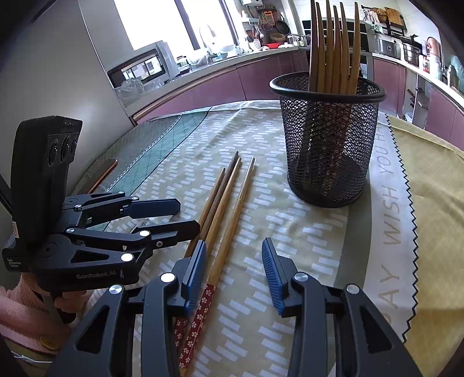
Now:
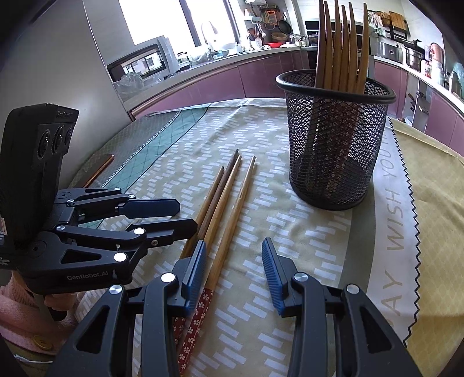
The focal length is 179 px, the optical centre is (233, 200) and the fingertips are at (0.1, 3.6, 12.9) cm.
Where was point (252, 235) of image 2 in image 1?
[252, 233]
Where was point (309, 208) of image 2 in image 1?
[306, 207]
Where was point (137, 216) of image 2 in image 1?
[140, 216]
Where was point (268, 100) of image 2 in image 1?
[267, 102]
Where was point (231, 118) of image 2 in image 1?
[231, 121]
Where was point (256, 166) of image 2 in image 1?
[255, 168]
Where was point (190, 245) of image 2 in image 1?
[193, 245]
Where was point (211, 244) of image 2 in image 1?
[213, 243]
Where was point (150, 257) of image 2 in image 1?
[156, 257]
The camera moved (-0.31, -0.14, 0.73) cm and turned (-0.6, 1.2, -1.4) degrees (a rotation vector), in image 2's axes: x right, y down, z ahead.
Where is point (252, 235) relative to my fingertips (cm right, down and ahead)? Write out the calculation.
Match in image 1: (252, 233)
Lens distortion: small
Without the rotation = (252, 233) rotated by (0.6, -1.2, 1.4) degrees = (247, 231)
Shift in x = 247 - 252 = -5 px, too small to triangulate
Estimated depth ≈ 13.7 cm
Right of the camera = (x - centre x) * depth / focal length = (252 - 233) * 13.7 / 179 = 1.5 cm
Down from the camera = (y - centre y) * depth / focal length = (235 - 200) * 13.7 / 179 = 2.7 cm
From the fingertips = (right, down, depth) - fingertips = (1.5, 2.7, 13.7) - (0.1, 3.6, 12.9) = (1.4, -0.9, 0.8) cm
If I closed now, would that point be between the fingertips? maybe
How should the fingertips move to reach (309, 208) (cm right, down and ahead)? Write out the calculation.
Match in image 1: (306, 207)
Lens distortion: small
Without the rotation = (306, 207) rotated by (0.6, -1.2, 1.4) degrees = (301, 207)
Shift in x = 301 - 309 = -8 px, too small to triangulate
Estimated depth ≈ 14.0 cm
Right of the camera ≈ 6.4 cm
Down from the camera ≈ 0.7 cm
From the fingertips = (right, down, depth) - fingertips = (6.4, 0.7, 14.0) - (0.1, 3.6, 12.9) = (6.3, -2.9, 1.1) cm
If I closed now, would that point be between the fingertips? no
